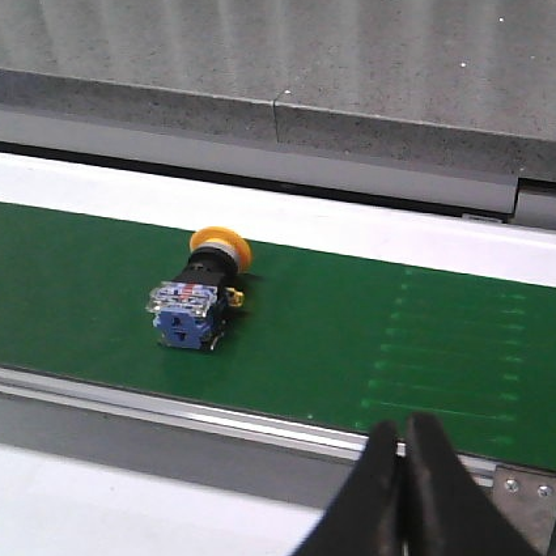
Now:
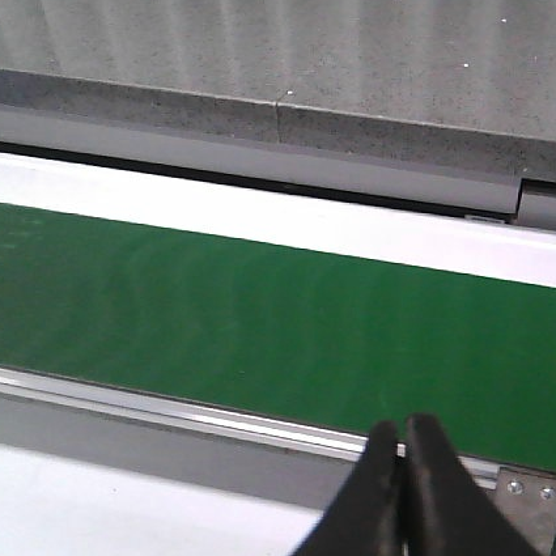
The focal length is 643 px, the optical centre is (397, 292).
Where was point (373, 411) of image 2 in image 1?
[373, 411]
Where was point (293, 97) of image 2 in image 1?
[291, 96]
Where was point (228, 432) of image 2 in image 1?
[230, 431]
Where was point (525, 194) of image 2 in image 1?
[522, 193]
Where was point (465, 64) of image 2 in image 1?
[462, 64]
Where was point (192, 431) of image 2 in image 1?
[193, 430]
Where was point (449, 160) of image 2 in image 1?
[447, 159]
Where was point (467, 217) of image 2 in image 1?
[465, 217]
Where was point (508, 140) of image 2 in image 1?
[505, 140]
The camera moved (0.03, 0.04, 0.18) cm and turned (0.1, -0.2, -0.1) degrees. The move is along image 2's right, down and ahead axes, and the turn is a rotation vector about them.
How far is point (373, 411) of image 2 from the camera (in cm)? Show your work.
In image 1: (373, 411)
Lens distortion: small
Without the rotation = (373, 411) rotated by (-0.1, 0.2, 0.1) degrees = (375, 412)
Parallax in x = 375 - 373 = 2 px, too small to triangulate
Depth by eye ≈ 33.5 cm
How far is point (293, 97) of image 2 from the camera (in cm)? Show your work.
In image 1: (291, 96)
Lens distortion: small
Without the rotation = (291, 96) rotated by (-0.1, 0.2, 0.1) degrees = (294, 97)
Parallax in x = 294 - 293 = 1 px, too small to triangulate
Depth by eye ≈ 58.6 cm
